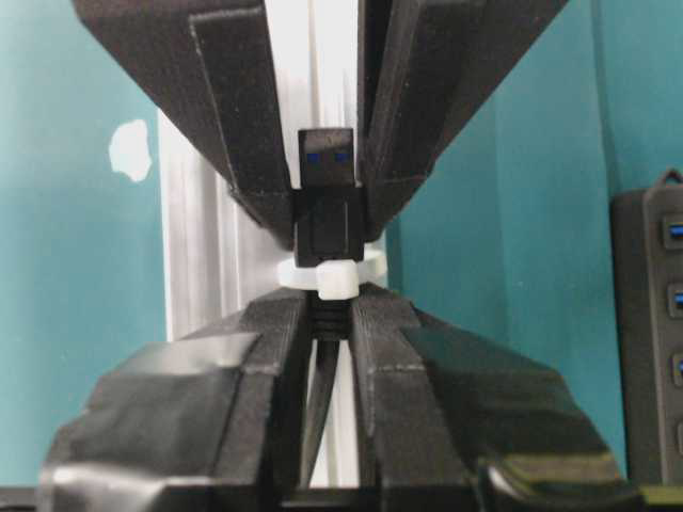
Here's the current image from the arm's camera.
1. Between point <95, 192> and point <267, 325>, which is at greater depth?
Point <95, 192>
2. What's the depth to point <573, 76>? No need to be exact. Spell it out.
Twenty-three centimetres
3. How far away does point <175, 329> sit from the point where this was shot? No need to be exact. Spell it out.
Nineteen centimetres
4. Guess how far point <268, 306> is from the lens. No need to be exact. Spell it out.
Twelve centimetres
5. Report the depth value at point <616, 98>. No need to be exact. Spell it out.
Twenty-three centimetres
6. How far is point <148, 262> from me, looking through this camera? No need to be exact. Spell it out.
Twenty-one centimetres
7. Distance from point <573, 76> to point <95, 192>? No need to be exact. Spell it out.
Sixteen centimetres
